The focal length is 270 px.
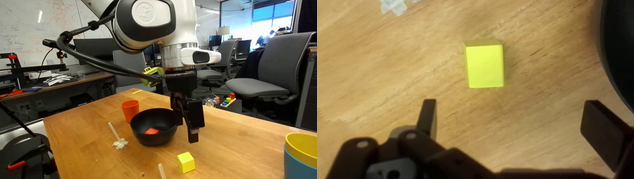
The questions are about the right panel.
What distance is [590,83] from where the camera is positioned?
0.24m

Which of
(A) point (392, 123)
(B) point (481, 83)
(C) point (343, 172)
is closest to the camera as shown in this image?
(C) point (343, 172)

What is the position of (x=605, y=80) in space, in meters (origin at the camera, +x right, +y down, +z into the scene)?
(0.110, -0.008, 0.240)

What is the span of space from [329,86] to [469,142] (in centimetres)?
14.9

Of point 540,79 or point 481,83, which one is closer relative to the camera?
point 481,83

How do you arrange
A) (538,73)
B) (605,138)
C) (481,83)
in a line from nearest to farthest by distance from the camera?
1. (605,138)
2. (481,83)
3. (538,73)

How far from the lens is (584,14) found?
0.22 metres

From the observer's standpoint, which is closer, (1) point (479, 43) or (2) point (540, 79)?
(1) point (479, 43)

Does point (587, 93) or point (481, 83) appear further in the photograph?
point (587, 93)

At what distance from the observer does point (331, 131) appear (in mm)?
278

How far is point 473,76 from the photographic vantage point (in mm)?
217

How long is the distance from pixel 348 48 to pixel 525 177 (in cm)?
21.1

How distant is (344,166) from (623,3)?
0.22m

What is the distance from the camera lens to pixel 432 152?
3.96 inches

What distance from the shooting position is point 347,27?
0.24m

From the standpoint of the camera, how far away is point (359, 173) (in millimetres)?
90

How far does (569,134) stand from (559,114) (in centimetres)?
2.3

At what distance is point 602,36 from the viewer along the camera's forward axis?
16.3cm

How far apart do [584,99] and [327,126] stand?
252 mm

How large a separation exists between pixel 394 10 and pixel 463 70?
7.9 centimetres

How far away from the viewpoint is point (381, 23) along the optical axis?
23.4cm

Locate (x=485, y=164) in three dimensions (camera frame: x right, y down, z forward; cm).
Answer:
(1.0, 7.5, 27.9)

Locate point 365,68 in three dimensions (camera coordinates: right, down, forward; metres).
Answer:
(-0.103, -0.020, 0.250)
